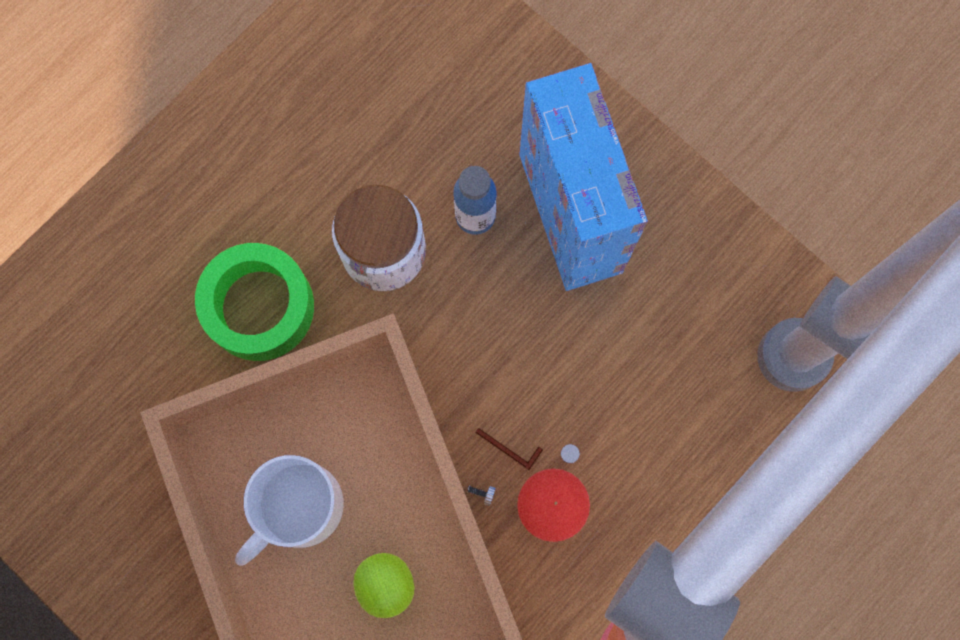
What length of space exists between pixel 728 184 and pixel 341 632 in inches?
23.87

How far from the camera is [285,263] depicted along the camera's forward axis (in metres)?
1.263

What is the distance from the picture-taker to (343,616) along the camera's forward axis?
48.86 inches

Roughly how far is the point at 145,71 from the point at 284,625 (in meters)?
1.422

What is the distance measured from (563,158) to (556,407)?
0.933 ft

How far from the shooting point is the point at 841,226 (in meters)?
2.297

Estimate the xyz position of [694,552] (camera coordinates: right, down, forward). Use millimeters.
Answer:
(123, 133, 722)

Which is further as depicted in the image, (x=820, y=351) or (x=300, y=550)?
(x=300, y=550)

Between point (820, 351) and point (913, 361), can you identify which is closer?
point (913, 361)

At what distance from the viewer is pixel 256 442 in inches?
50.15

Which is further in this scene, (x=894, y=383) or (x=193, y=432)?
(x=193, y=432)

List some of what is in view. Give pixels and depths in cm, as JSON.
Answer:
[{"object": "box", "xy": [579, 177], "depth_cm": 111.5}, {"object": "coin", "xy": [570, 453], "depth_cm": 127.2}]

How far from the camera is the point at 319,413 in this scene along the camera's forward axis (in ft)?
4.197

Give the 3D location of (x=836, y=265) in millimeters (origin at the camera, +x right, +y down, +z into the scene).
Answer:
(645, -99, 2284)

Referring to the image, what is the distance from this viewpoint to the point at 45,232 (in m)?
1.319

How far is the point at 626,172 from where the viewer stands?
1.116 meters

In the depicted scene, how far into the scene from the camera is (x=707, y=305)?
130.2cm

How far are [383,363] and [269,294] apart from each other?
14.0cm
